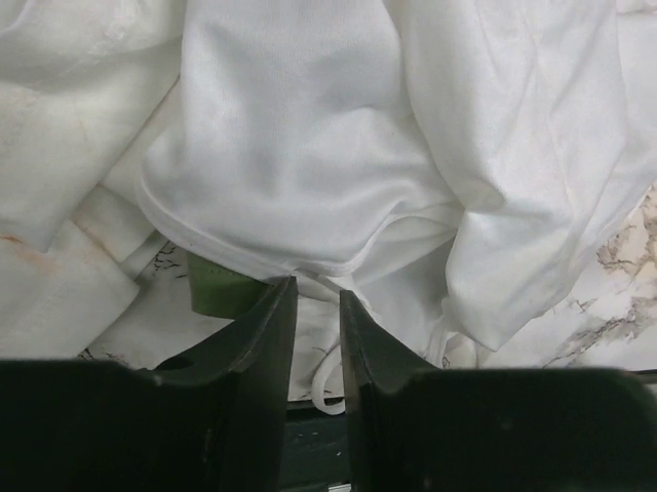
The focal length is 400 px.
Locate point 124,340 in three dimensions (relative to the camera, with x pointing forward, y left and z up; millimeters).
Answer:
(162, 84, -36)

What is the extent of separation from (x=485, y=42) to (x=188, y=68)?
7.5cm

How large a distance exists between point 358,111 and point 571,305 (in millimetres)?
254

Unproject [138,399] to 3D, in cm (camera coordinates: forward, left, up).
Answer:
(3.8, 1.8, -1.4)

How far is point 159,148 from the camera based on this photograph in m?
0.11

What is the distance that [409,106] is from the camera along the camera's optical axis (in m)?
0.13

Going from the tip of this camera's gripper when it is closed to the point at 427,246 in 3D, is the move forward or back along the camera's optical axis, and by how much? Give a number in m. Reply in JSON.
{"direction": "forward", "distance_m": 0.031}

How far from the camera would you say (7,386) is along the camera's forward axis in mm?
34

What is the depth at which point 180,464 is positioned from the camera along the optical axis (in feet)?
0.16

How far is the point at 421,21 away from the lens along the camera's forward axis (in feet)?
0.33

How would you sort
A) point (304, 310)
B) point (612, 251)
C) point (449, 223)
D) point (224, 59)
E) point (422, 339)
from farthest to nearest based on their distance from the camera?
point (612, 251), point (422, 339), point (304, 310), point (449, 223), point (224, 59)

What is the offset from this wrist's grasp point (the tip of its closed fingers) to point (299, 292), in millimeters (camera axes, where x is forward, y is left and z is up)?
(24, 7, 1)

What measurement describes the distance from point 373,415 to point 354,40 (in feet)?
0.30

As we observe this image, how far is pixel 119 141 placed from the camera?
0.384 ft

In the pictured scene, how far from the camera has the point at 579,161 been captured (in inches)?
6.42

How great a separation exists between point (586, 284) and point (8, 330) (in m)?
0.34

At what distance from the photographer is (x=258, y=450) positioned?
0.08 meters

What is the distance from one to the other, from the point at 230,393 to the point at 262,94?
75 millimetres

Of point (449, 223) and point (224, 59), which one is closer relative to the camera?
point (224, 59)

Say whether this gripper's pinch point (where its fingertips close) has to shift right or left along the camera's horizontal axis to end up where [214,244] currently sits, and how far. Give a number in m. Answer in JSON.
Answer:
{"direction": "left", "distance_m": 0.030}

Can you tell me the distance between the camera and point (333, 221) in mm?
138

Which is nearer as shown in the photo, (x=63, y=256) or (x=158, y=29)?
(x=158, y=29)

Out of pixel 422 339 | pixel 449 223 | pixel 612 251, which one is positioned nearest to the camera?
pixel 449 223

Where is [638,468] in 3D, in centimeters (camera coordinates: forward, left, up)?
(2.9, -2.2, -1.6)

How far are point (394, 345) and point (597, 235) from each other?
18.9 cm

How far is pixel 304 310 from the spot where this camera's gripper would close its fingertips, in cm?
4.6

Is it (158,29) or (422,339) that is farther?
(422,339)
